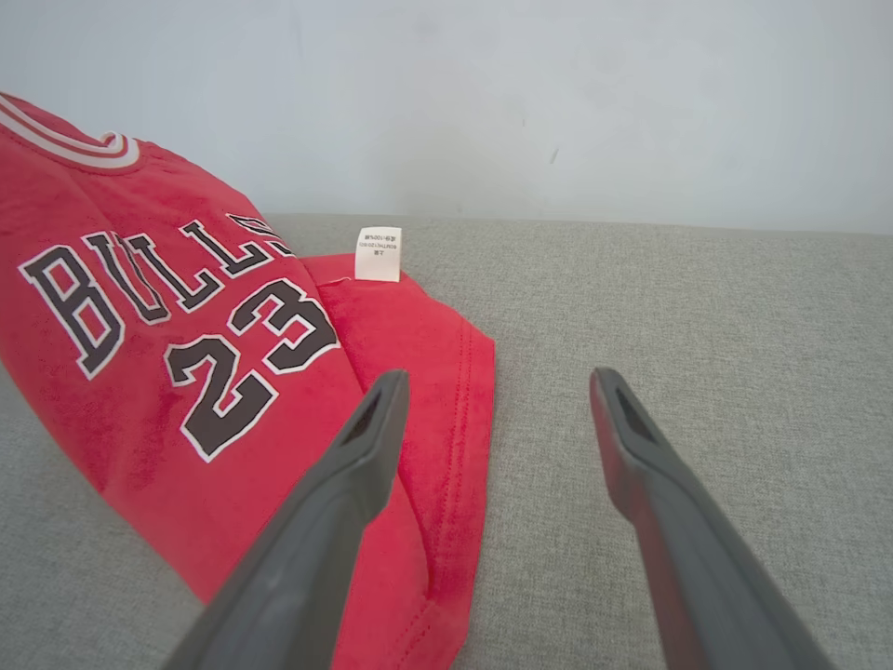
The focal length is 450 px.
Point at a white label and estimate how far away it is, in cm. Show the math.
Position in the image: (379, 253)
Opposite edges: (376, 280), (379, 227)
Span in the image = √((379 - 376)² + (280 - 227)²) = 53 px
Actual span ≈ 2.9 cm
Distance from the camera = focal length · actual span / span in the image = 450 · 2.9 / 53 = 24.6 cm
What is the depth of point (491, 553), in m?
0.176
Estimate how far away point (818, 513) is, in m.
0.176
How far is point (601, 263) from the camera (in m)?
0.310
